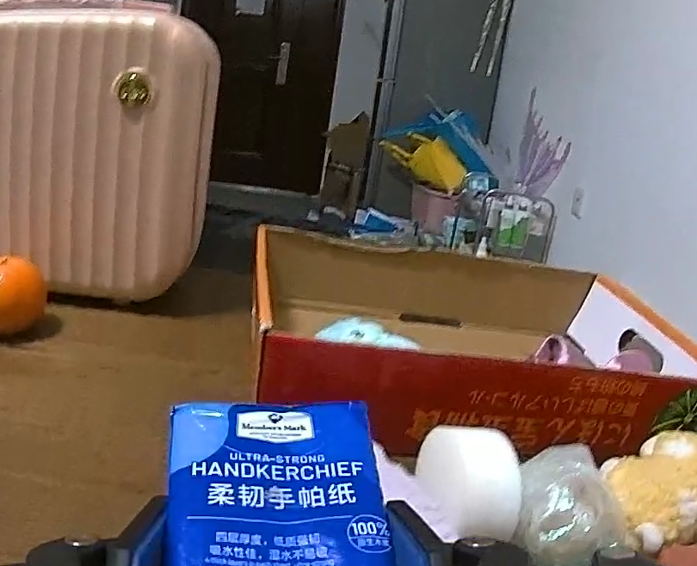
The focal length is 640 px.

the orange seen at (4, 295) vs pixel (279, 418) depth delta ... 25 cm
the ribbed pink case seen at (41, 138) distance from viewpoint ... 45 cm
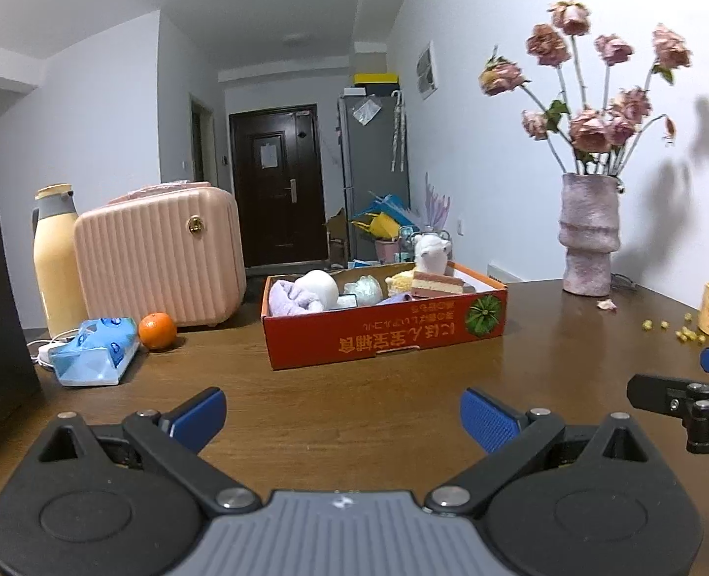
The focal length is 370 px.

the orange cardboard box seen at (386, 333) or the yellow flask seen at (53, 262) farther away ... the yellow flask
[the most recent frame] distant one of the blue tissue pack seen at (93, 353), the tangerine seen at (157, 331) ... the tangerine
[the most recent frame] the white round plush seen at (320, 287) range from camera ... 49 cm
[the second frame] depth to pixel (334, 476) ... 26 cm
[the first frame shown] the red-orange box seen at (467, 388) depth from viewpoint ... 35 cm
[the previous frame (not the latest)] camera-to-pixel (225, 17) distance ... 447 cm
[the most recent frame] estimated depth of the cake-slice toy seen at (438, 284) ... 49 cm
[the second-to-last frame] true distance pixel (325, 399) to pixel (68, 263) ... 26 cm
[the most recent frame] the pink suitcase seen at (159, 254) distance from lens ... 55 cm
